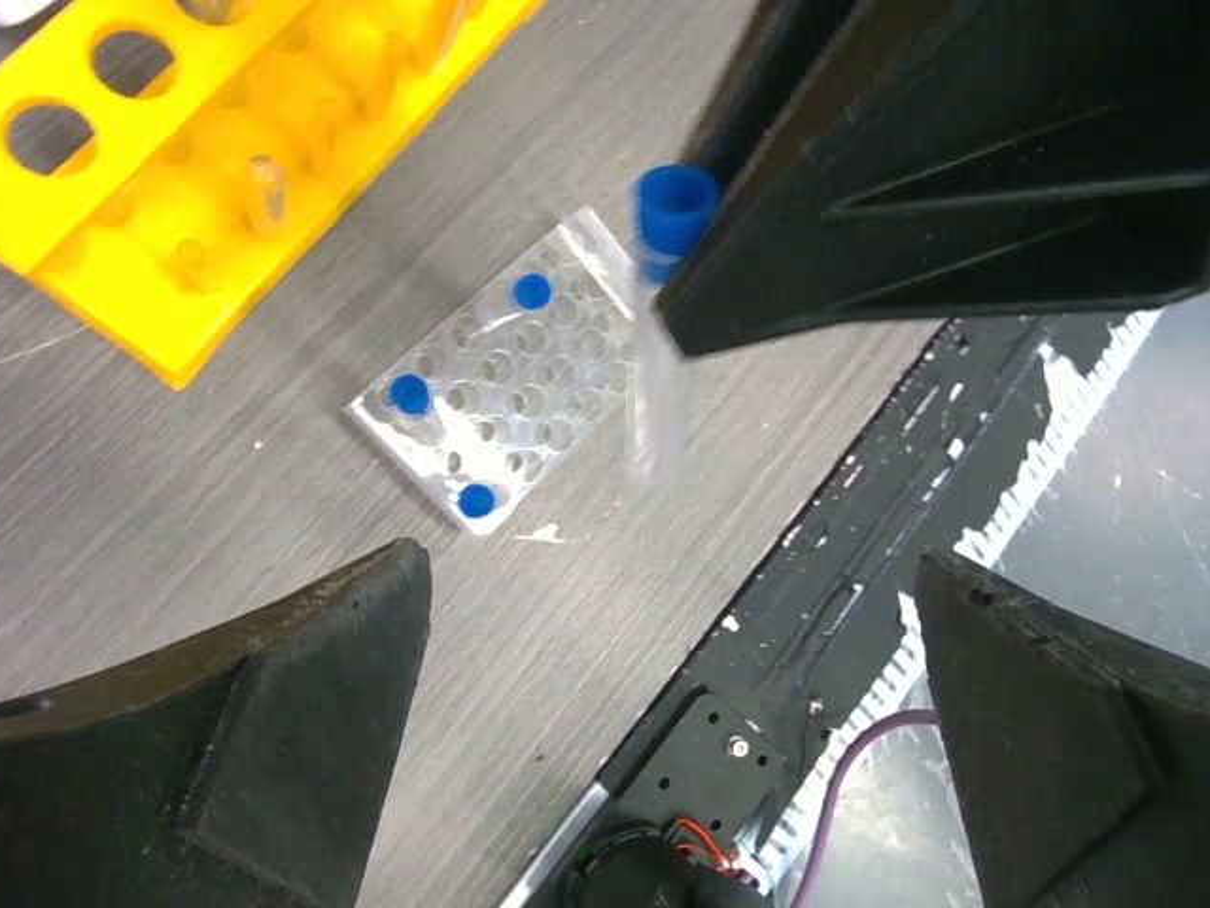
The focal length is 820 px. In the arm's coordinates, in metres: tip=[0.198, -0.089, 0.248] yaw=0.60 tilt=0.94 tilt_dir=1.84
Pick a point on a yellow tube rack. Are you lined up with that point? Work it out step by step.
Yellow tube rack: pixel (352, 74)
Where the gripper would land if it went straight down: (497, 507)
Gap right in the image ≈ -0.046 m
Gap up in the image ≈ 0.171 m
Image right, in the arm's axes = (cos(yaw), sin(yaw)) = (cos(0.60), sin(0.60)) = (0.825, 0.565)
Image up, in the arm's axes = (-sin(yaw), cos(yaw)) = (-0.565, 0.825)
Move = gap right × image right + gap up × image up = -0.046 × (0.825, 0.565) + 0.171 × (-0.565, 0.825) = (-0.135, 0.115) m
Target = tip + move = (0.198, -0.089) + (-0.135, 0.115) = (0.063, 0.026) m
Distance to move = √((-0.135)² + 0.115²) = 0.177 m
Lined up (within 0.02 m)? 0.177 ≥ 0.02, so no
